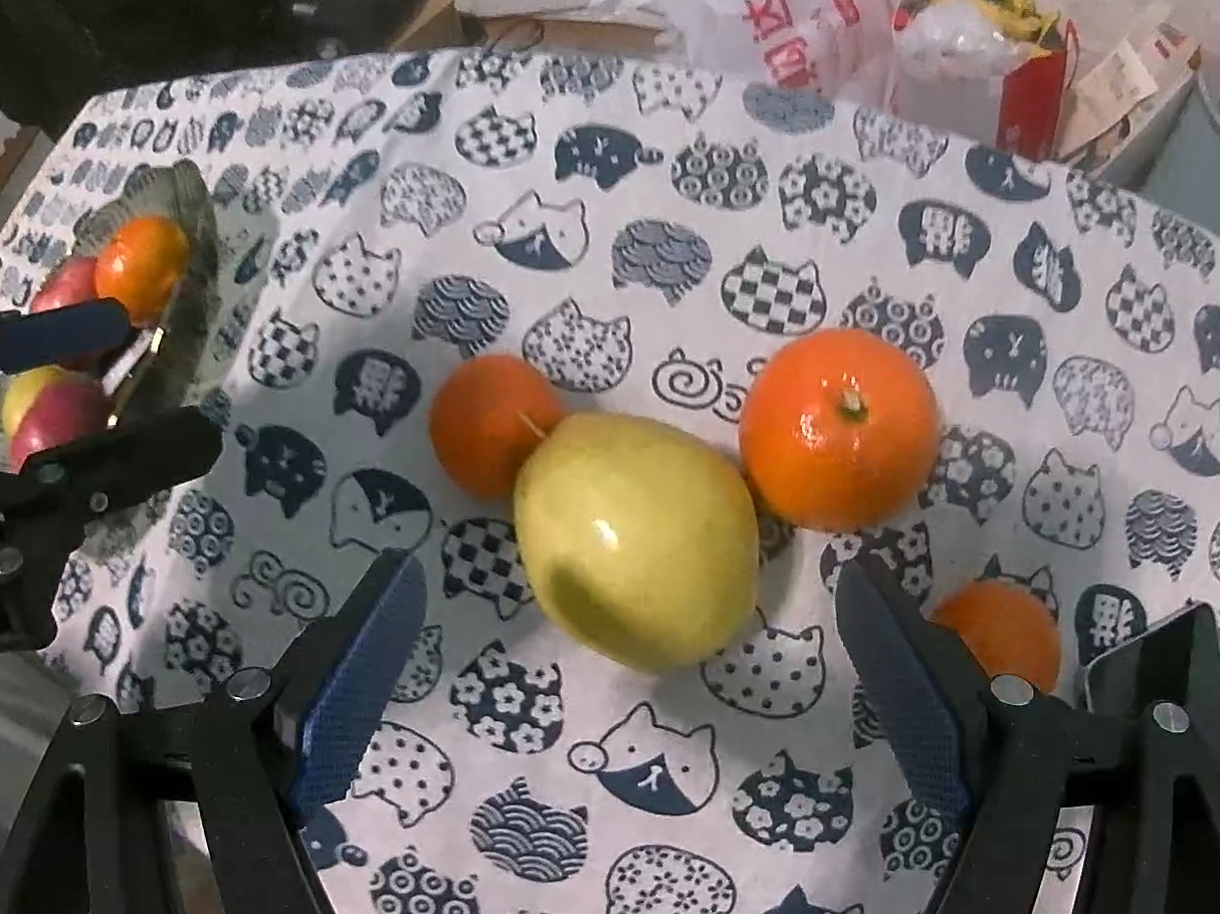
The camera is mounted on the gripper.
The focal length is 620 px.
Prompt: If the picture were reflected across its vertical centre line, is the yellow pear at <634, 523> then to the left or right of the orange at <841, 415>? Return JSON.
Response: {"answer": "right"}

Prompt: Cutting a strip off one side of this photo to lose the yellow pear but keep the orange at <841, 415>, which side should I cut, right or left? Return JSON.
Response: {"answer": "left"}

